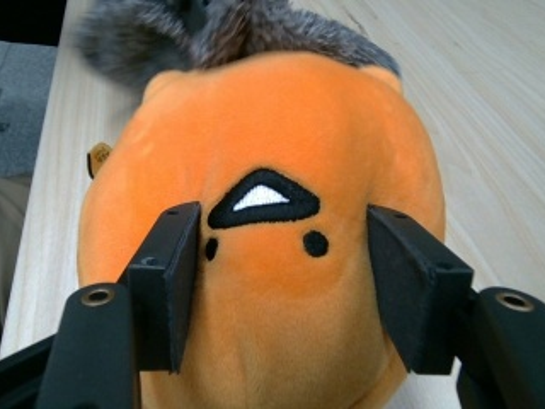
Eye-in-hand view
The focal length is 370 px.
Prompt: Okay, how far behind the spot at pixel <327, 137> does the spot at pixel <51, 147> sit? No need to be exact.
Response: 11 cm

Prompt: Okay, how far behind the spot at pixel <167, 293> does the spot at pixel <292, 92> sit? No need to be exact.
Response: 3 cm

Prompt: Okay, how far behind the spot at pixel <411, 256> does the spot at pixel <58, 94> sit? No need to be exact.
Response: 17 cm

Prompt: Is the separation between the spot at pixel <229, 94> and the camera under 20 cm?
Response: yep

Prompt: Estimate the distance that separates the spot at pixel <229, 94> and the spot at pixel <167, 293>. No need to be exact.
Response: 6 cm

